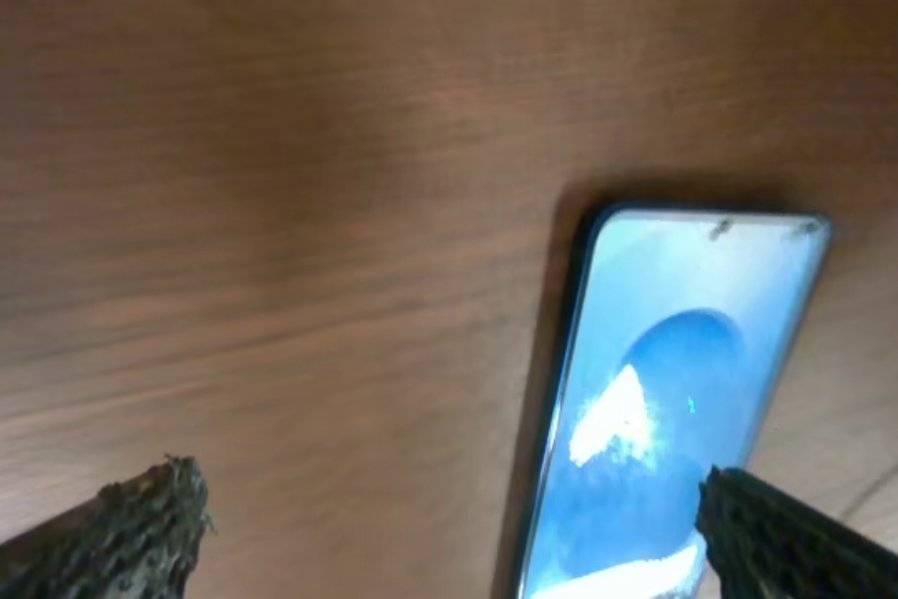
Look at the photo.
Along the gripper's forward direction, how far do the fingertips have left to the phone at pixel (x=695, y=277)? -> 5.6cm
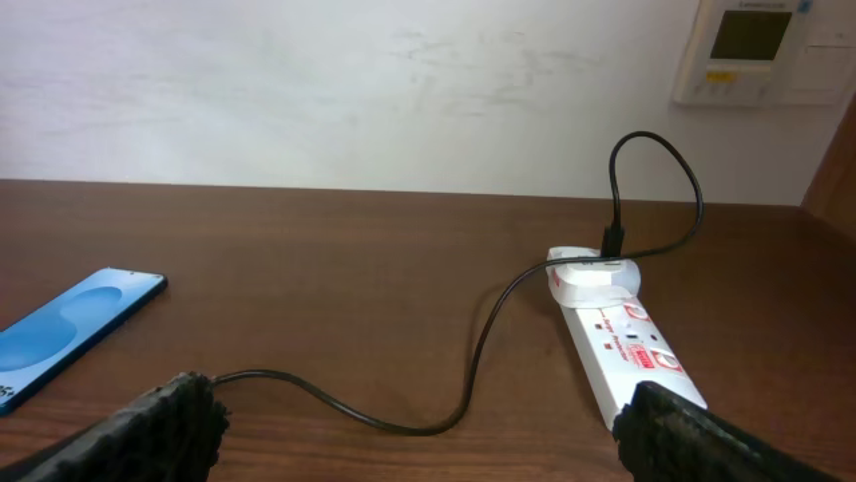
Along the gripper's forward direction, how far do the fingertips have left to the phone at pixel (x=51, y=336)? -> 19.8cm
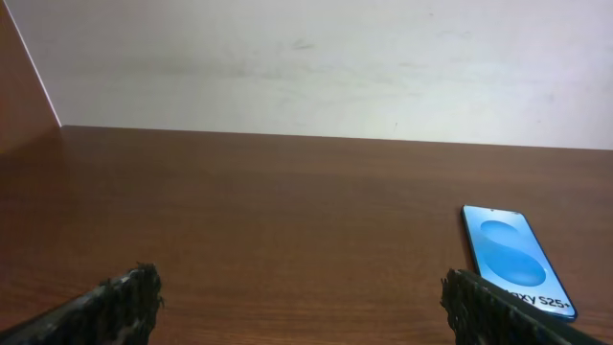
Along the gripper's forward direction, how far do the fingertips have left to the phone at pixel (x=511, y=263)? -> 18.2cm
